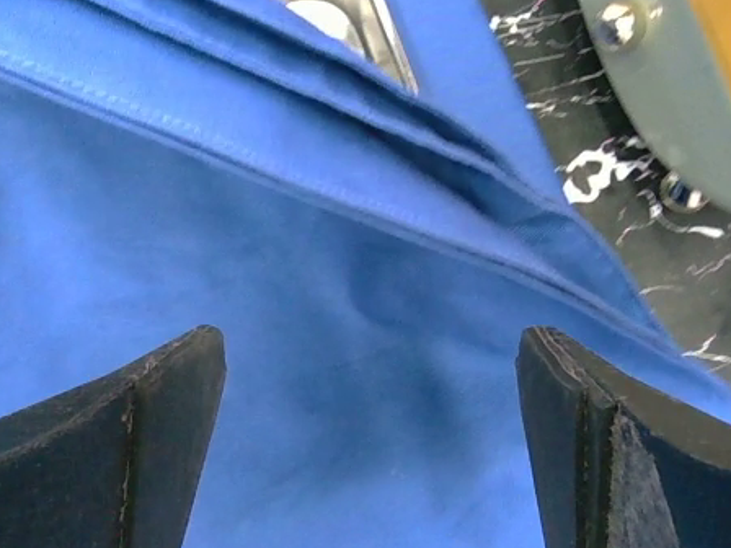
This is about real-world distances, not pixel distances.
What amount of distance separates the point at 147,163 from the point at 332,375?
0.119 meters

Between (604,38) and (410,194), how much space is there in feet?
0.595

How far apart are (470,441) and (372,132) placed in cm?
16.0

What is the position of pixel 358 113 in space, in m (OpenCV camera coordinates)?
(-0.002, -0.038, 0.151)

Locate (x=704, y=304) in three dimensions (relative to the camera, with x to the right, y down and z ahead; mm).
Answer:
(177, 16, 325)

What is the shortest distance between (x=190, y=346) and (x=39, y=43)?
0.066 metres

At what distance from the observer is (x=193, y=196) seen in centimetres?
27.7

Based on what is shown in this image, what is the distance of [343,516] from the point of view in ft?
0.896

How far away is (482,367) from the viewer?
0.271 metres

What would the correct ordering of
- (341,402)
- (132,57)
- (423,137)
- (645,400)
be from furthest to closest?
1. (341,402)
2. (423,137)
3. (132,57)
4. (645,400)

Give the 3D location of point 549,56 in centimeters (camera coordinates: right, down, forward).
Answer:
(9.9, -11.7, 33.8)

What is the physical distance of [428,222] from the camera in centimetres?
15.8

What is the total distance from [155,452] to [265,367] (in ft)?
0.530

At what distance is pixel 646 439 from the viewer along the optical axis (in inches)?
3.07

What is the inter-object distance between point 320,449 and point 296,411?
0.018m

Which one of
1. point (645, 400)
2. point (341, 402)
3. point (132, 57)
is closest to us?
point (645, 400)

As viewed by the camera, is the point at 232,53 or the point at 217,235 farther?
the point at 217,235

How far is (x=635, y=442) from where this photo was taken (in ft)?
0.259

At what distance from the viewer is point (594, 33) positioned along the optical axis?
0.313m

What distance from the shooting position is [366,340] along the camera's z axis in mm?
274

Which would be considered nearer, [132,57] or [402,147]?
[132,57]

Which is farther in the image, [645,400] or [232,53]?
[232,53]

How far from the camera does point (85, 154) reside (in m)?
0.278
